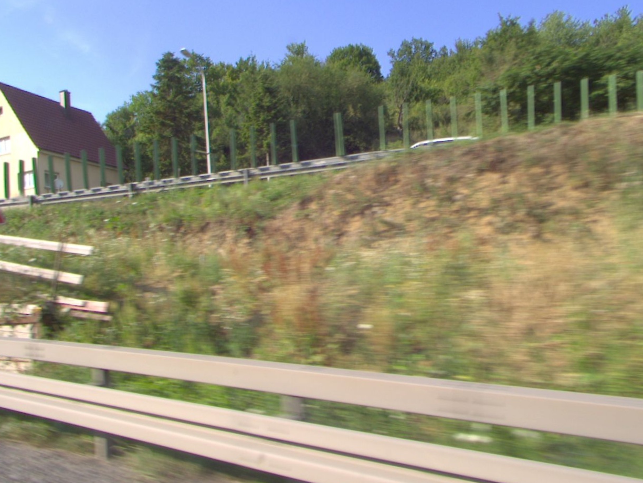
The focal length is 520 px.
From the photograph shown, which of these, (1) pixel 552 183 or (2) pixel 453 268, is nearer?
(2) pixel 453 268

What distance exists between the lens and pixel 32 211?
17.7 m

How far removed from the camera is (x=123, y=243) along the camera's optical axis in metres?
12.1

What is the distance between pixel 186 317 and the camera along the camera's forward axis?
26.5 feet

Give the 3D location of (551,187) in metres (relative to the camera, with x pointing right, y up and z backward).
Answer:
(4.41, 1.00, -9.81)

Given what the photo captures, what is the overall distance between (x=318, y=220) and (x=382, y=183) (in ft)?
6.27

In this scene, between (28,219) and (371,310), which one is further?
(28,219)

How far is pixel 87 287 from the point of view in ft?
30.3

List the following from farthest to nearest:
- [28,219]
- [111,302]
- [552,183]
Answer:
1. [28,219]
2. [552,183]
3. [111,302]

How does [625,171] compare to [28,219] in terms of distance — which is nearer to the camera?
[625,171]

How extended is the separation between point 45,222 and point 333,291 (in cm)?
1308

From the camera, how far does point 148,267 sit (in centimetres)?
983

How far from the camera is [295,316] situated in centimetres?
630

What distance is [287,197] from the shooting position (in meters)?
13.4

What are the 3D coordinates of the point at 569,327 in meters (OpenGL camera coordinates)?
(2.64, -0.88, -5.36)

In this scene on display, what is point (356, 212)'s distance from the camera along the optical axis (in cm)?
1142

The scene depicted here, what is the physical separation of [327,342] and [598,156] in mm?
6626

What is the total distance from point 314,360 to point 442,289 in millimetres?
1693

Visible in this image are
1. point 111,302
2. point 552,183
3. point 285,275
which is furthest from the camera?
point 552,183

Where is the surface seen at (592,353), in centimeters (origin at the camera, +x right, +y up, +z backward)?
(264, -104, -487)

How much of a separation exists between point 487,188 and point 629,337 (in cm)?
594

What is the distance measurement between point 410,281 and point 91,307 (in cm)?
514

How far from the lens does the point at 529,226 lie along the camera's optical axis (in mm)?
9311
